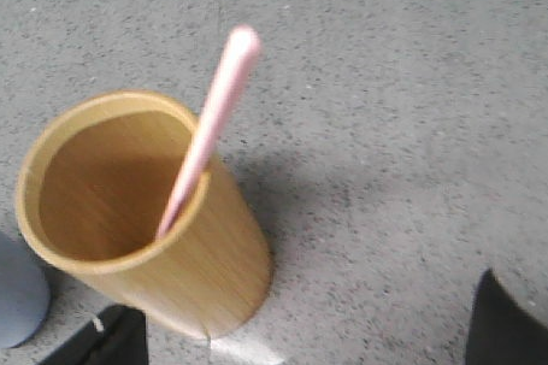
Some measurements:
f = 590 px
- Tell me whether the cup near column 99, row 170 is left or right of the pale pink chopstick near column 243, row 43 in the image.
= left
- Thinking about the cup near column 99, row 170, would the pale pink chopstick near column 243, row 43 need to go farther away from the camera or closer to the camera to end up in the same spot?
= farther
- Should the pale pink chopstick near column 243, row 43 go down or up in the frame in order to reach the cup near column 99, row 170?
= down
